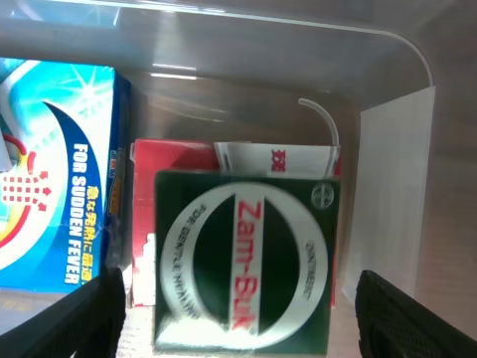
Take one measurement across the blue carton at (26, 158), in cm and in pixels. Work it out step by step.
Real span ≈ 10.2 cm
Opposite edges: (15, 288), (35, 60)
Apparent span = √((35 - 15)² + (288 - 60)²) = 229 px
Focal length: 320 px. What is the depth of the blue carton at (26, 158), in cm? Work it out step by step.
Distance = focal length · real span / apparent span = 320 · 10.2 / 229 = 14.3 cm
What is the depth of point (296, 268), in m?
0.108
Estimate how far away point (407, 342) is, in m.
0.068
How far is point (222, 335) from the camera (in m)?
0.107
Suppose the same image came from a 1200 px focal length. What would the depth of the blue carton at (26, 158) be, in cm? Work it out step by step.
Distance = focal length · real span / apparent span = 1200 · 10.2 / 229 = 53.4 cm
